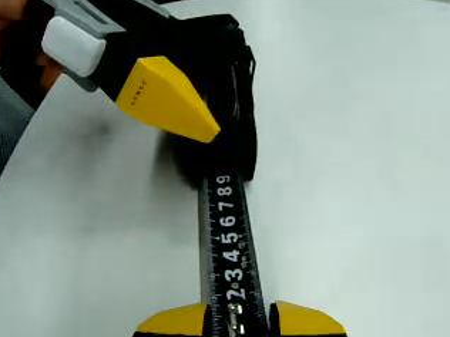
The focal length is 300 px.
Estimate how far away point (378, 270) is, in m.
0.137
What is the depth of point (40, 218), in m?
0.178
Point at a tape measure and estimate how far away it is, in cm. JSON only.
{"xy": [232, 293], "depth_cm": 11.3}
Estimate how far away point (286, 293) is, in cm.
13.4
